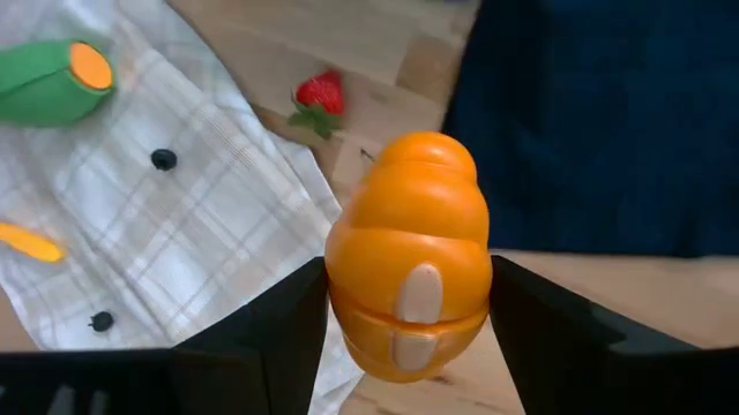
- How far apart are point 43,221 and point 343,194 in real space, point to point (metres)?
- 0.239 metres
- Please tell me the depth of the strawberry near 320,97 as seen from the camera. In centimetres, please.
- 22.8 centimetres
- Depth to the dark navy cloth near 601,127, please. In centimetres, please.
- 23.1 centimetres
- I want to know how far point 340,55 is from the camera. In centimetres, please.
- 25.3 centimetres
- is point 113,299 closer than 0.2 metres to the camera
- No
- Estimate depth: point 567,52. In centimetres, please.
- 21.0 centimetres
